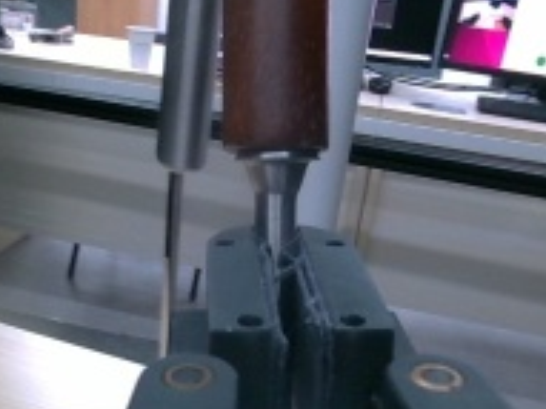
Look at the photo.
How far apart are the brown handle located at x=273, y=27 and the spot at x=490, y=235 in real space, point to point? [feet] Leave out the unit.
4.9
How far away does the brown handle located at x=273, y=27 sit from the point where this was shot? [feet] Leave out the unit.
0.3
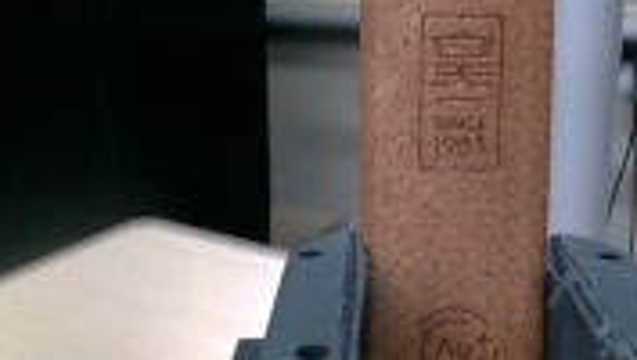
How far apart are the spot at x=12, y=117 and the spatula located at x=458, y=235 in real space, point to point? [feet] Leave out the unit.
5.3
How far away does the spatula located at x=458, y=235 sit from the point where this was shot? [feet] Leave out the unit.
0.3
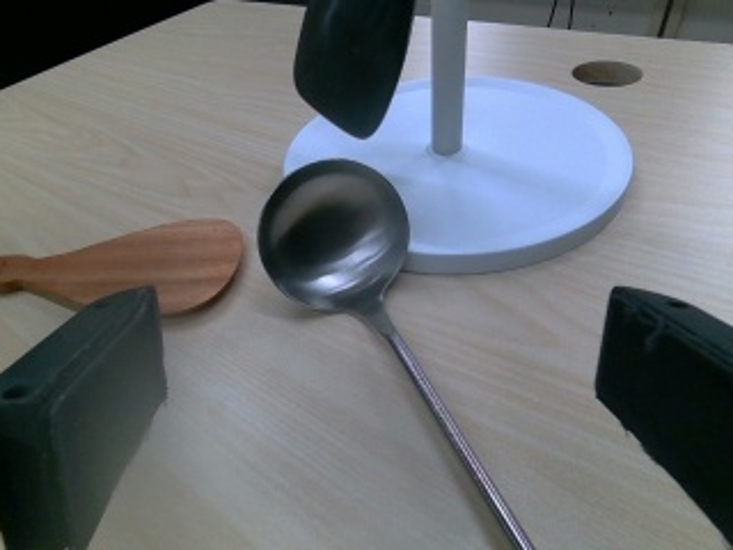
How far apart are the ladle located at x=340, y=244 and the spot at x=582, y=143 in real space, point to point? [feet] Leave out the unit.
0.6
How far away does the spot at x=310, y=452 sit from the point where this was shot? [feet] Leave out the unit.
0.6
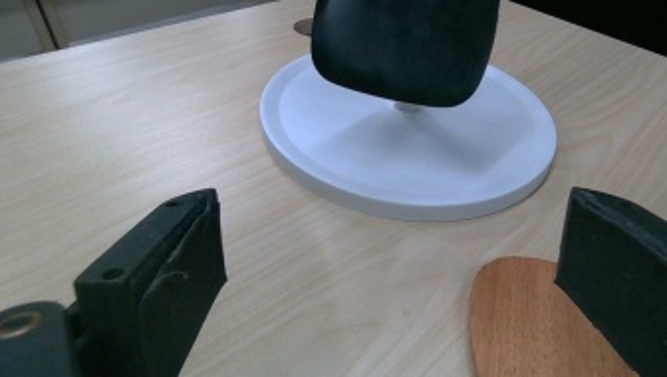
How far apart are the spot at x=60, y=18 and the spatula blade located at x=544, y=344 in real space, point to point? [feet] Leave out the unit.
4.8
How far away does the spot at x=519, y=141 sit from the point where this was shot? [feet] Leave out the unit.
0.9
